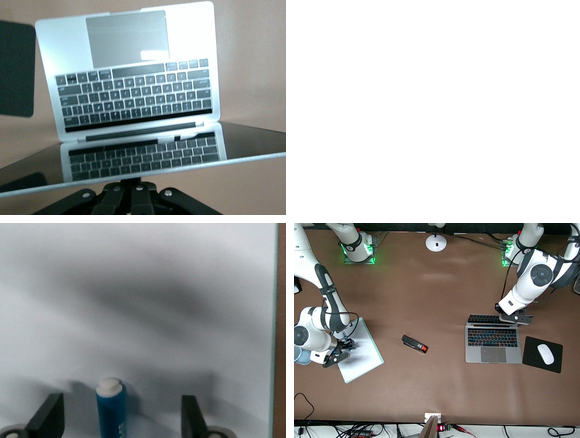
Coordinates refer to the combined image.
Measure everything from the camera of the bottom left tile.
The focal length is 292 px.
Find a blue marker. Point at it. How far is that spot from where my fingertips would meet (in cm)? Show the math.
Where the fingertips would meet: pixel (124, 409), depth ≈ 16.4 cm
Blue marker: pixel (113, 430), depth ≈ 16.7 cm
Forward = object depth − fingertip depth = 16.7 − 16.4 = 0.3 cm
Right of the fingertips ≈ -0.7 cm
Down from the fingertips ≈ 1.4 cm
Distance = √(forward² + right² + down²) = √(0.3² + (-0.7)² + 1.4²) = 1.6 cm
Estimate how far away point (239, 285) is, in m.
0.160
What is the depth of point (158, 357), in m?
0.171
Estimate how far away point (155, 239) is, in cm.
15.8
